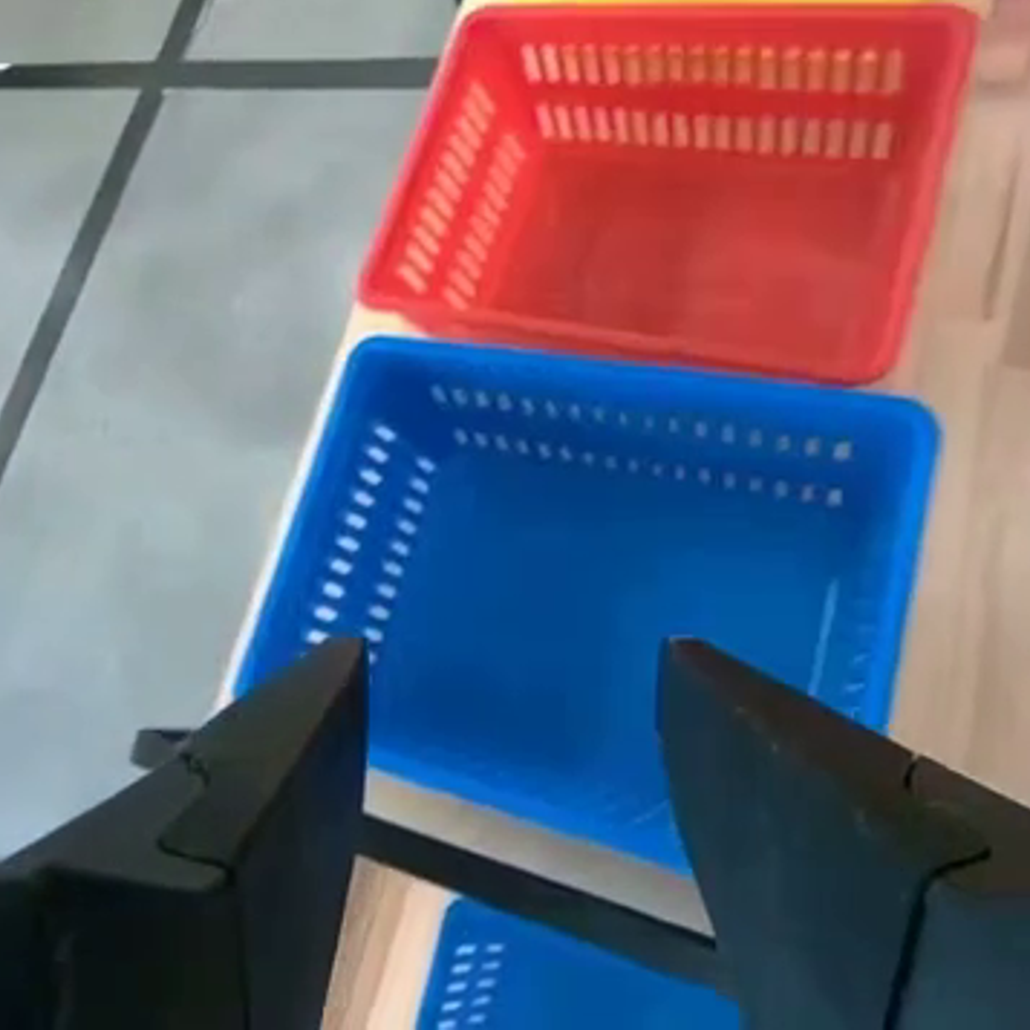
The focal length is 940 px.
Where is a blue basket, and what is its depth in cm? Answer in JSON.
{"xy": [569, 509], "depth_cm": 29.5}
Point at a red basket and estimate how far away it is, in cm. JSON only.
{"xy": [665, 197], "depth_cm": 32.8}
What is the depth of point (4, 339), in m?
1.950
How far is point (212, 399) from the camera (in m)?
1.691
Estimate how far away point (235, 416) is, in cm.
165.9
